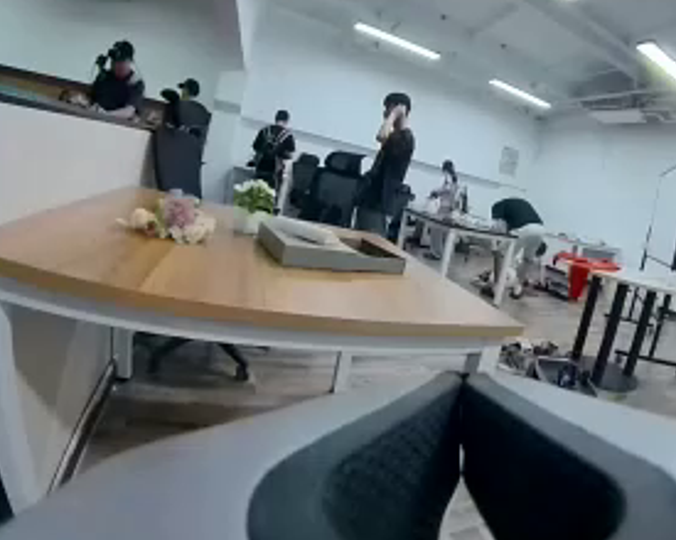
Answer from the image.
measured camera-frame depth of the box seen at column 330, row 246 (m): 0.89
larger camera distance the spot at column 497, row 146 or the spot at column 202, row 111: spot at column 497, row 146
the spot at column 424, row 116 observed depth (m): 5.30
